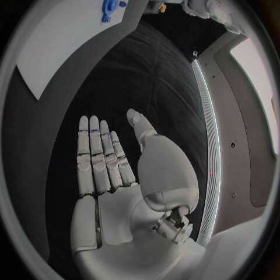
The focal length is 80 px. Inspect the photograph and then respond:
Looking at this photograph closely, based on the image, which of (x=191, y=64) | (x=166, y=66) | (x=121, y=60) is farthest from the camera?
(x=191, y=64)

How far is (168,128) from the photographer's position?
31.39 inches

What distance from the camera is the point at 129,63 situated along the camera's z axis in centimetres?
72.8

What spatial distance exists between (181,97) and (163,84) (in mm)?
397

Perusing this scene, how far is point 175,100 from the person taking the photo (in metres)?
0.959

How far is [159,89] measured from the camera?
0.852m

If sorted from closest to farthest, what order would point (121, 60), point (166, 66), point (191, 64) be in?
point (121, 60), point (166, 66), point (191, 64)

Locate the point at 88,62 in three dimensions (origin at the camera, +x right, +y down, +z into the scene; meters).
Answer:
(-0.162, -0.202, 0.177)

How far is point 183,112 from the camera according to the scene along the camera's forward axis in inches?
39.38

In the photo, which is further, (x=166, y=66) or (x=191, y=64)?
(x=191, y=64)

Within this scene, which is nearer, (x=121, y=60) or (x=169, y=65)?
(x=121, y=60)

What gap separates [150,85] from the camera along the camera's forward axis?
799mm

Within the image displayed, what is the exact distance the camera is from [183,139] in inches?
35.07

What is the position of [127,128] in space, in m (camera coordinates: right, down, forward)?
(-0.076, -0.074, 0.590)

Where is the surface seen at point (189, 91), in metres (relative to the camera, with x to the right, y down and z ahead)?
(1.069, -0.800, 1.279)

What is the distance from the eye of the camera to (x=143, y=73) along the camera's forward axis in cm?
79.1

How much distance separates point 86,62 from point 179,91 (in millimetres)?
1311

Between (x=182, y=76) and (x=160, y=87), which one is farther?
(x=182, y=76)

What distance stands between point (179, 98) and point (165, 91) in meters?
0.315

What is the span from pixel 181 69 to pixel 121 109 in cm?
175.8

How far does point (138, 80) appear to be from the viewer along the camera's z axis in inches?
29.04

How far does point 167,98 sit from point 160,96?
117mm

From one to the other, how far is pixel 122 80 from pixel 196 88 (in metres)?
2.046
